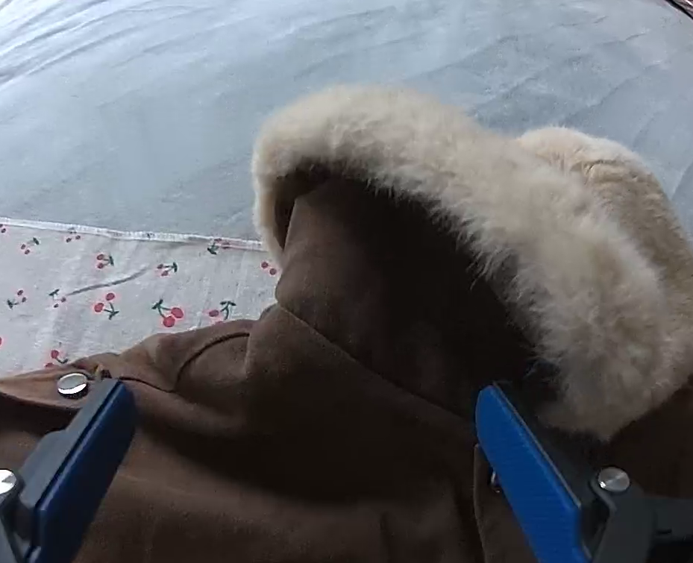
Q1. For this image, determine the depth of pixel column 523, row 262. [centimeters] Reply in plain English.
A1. Pixel column 523, row 262 sits 11.5 cm from the camera.

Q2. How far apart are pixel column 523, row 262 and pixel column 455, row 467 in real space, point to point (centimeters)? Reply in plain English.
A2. Pixel column 455, row 467 lies at a distance from pixel column 523, row 262 of about 8.9 cm.

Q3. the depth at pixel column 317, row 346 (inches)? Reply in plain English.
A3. Looking through the camera, pixel column 317, row 346 is about 5.5 in away.

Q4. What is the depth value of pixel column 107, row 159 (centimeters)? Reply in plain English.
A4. Measured from the camera, pixel column 107, row 159 is 26.1 cm away.

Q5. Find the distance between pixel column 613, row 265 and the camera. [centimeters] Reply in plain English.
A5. In this image, the depth of pixel column 613, row 265 is roughly 11.6 cm.

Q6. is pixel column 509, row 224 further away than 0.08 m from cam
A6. yes

